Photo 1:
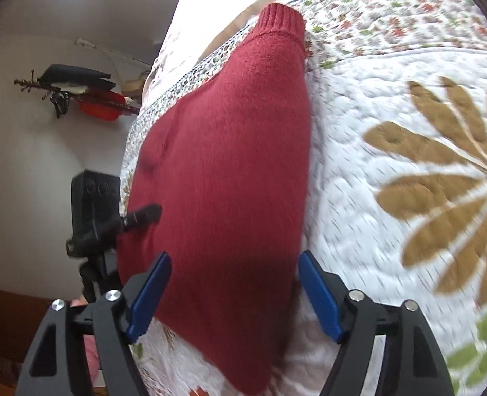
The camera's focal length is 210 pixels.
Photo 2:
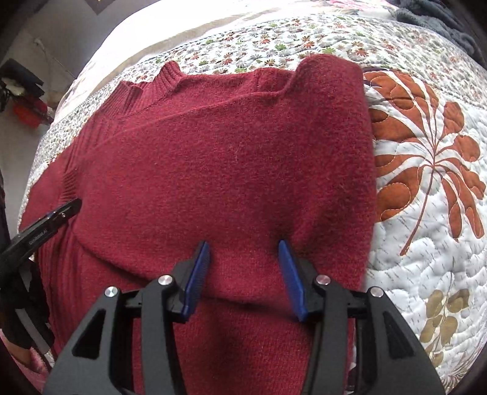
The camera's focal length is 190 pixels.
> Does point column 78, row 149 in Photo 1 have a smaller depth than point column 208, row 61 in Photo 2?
No
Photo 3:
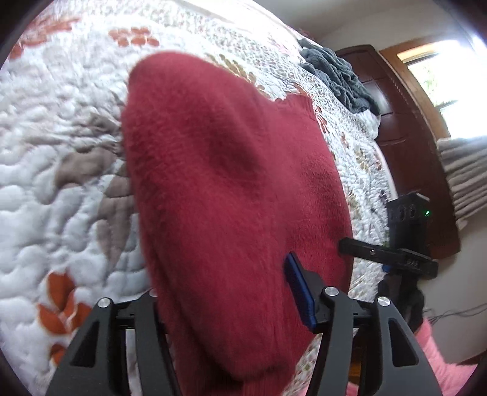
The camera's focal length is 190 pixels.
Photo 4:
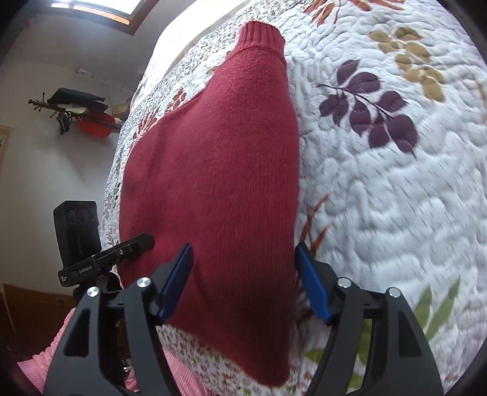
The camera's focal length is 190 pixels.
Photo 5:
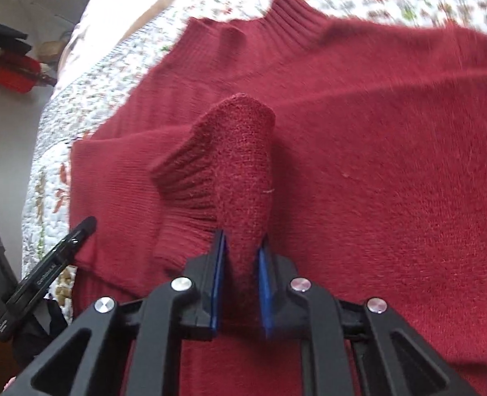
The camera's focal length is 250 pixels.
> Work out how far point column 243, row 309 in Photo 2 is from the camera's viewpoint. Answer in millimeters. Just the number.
102
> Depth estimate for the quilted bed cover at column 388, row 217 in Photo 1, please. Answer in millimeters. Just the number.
85
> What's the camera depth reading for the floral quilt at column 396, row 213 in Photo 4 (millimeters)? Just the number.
80
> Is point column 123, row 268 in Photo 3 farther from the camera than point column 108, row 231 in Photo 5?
No
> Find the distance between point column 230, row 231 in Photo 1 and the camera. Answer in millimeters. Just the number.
113
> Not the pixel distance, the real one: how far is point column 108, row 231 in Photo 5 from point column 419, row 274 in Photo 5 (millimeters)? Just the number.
254
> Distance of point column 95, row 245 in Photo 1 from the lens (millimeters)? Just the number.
173
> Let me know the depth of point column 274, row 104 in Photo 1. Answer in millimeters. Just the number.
117
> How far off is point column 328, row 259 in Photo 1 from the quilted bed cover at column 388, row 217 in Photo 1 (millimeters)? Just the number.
40
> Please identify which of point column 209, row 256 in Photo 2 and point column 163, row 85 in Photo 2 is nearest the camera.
point column 209, row 256 in Photo 2
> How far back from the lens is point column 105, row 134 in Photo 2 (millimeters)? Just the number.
196
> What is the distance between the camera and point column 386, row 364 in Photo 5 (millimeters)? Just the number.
45
